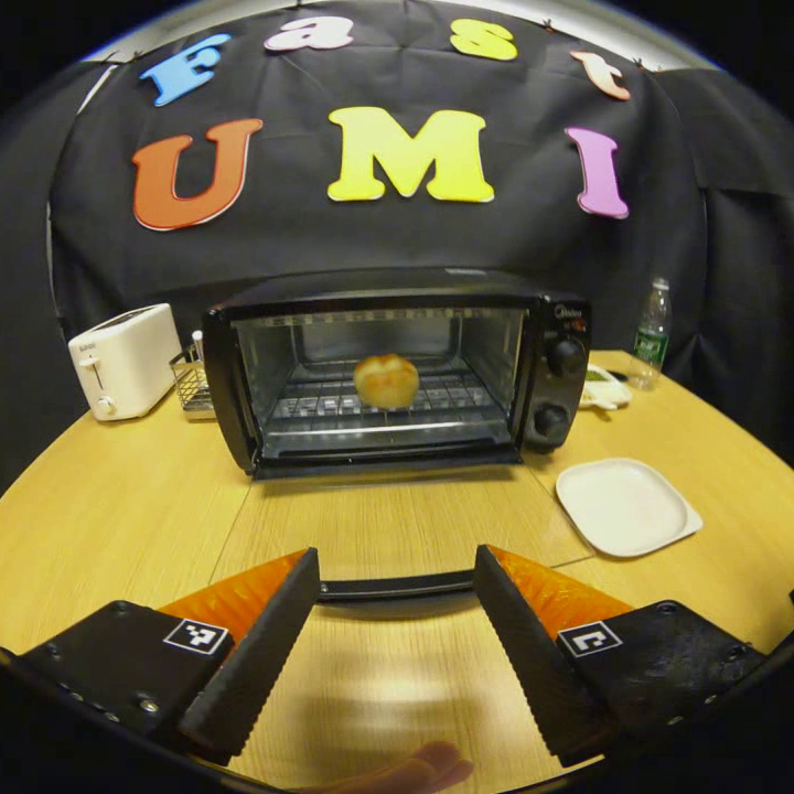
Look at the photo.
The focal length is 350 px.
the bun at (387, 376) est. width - 6.6 cm
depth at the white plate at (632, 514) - 27.6 cm
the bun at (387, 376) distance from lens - 35.3 cm
